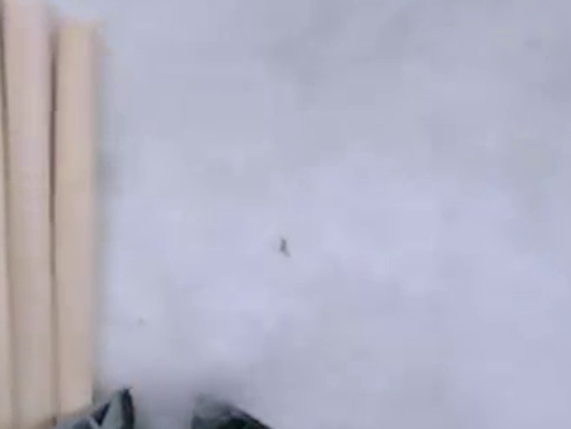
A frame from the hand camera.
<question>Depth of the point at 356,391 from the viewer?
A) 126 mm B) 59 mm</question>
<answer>A</answer>
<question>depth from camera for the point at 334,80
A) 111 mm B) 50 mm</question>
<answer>A</answer>
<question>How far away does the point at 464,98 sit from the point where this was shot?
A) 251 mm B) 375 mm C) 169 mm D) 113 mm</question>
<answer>D</answer>
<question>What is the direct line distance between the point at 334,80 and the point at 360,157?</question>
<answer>11 mm</answer>
